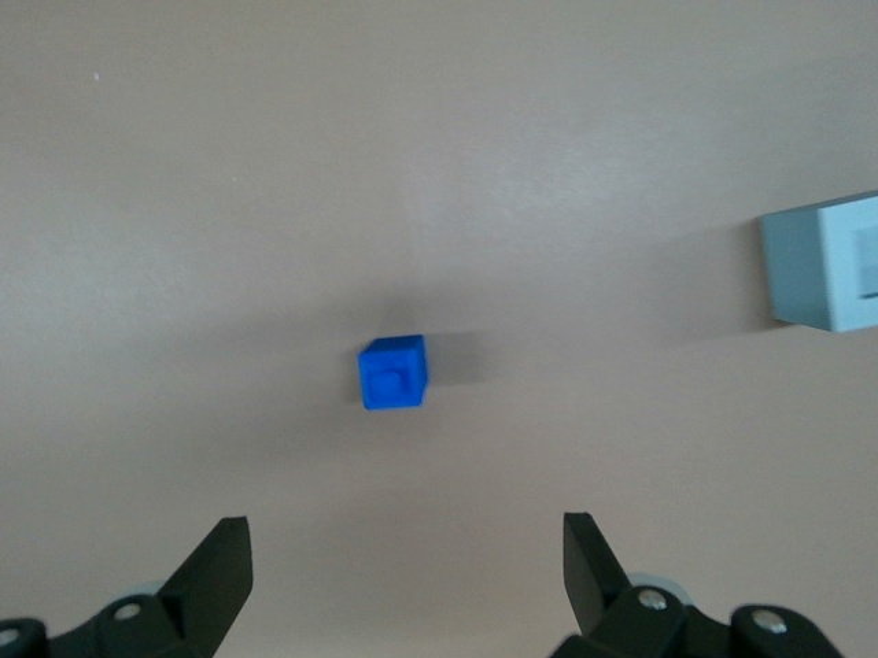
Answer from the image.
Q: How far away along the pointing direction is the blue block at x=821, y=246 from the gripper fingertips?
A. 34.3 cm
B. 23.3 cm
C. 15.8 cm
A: B.
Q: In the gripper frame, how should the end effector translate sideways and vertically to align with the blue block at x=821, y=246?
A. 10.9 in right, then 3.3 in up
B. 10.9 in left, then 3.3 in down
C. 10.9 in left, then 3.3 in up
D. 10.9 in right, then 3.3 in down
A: A.
